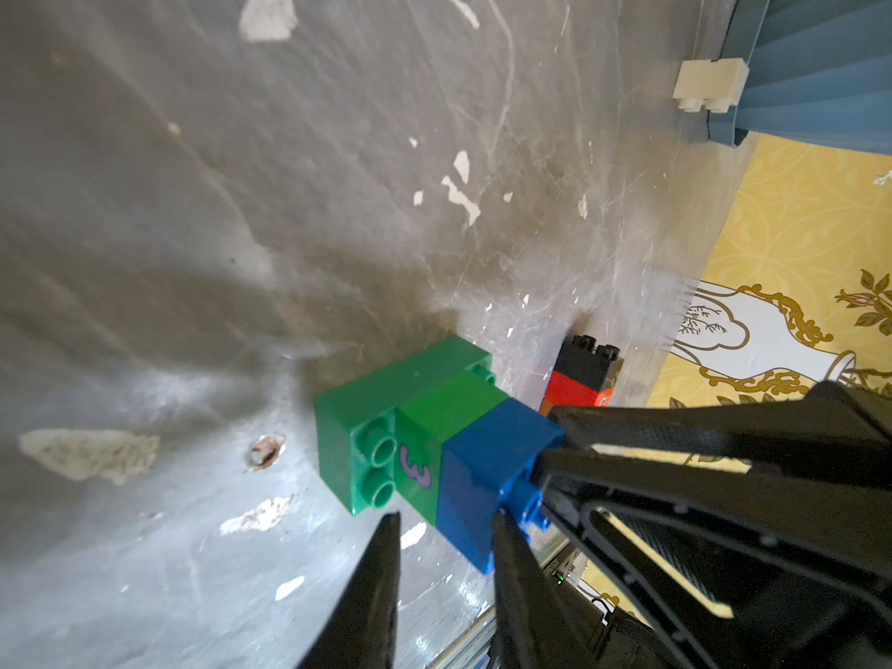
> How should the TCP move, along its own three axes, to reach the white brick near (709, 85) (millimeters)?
You'd move 164mm to the right, 108mm up and 202mm forward.
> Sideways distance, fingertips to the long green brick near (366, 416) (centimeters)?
About 2cm to the left.
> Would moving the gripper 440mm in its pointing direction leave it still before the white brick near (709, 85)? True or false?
False.
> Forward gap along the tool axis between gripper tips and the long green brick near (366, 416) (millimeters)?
Looks like 24mm.
